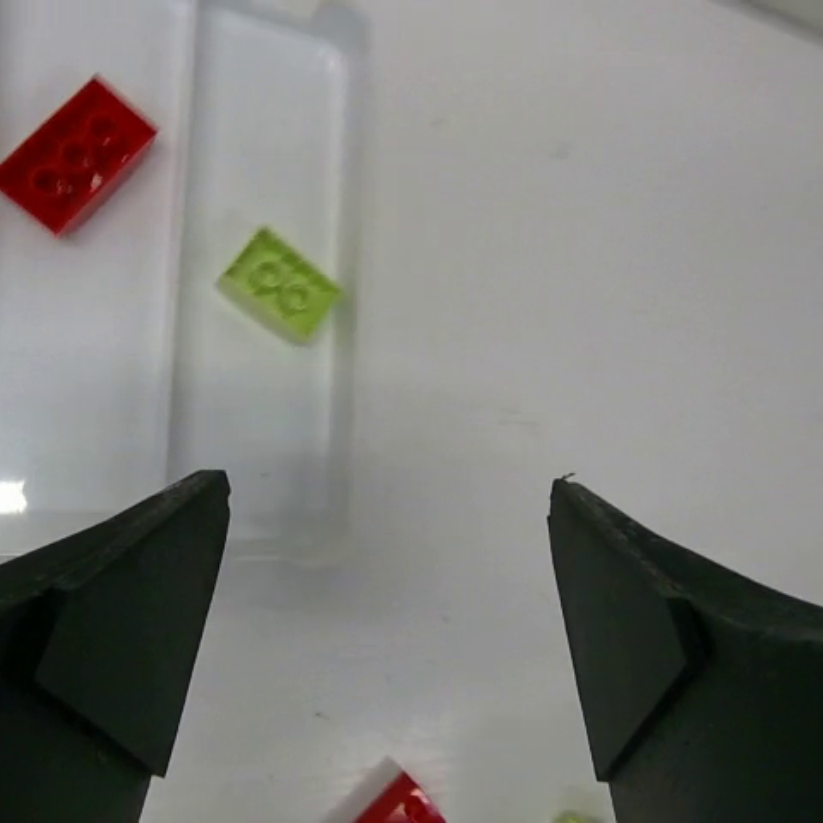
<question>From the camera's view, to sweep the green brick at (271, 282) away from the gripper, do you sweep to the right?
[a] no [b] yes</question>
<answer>[a]</answer>
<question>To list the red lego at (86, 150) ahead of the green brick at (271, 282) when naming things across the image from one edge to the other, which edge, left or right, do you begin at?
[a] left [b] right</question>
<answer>[a]</answer>
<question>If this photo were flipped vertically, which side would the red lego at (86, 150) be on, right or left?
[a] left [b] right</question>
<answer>[a]</answer>
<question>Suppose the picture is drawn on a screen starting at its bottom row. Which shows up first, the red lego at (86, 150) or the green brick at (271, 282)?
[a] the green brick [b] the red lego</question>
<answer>[a]</answer>
